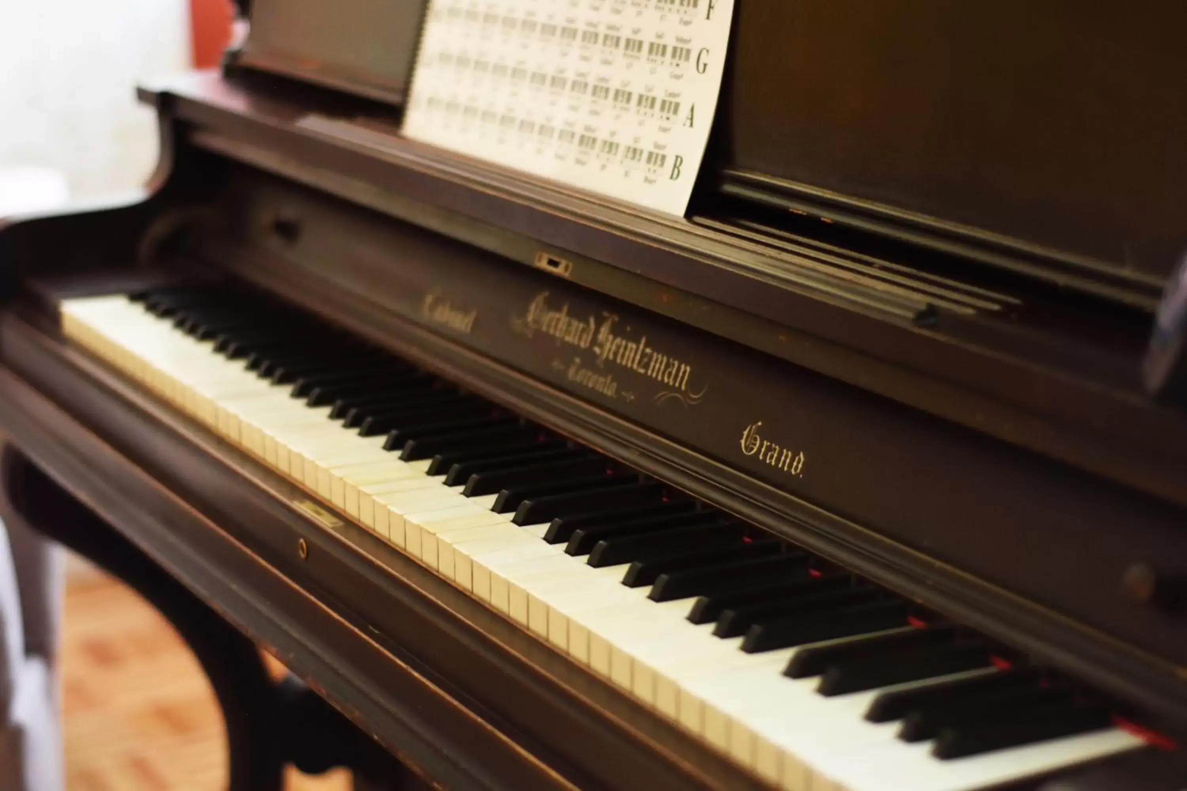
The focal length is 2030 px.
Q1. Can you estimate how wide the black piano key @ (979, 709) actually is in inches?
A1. ~0.5 in

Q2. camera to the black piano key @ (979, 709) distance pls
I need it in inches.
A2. ~37.3 in

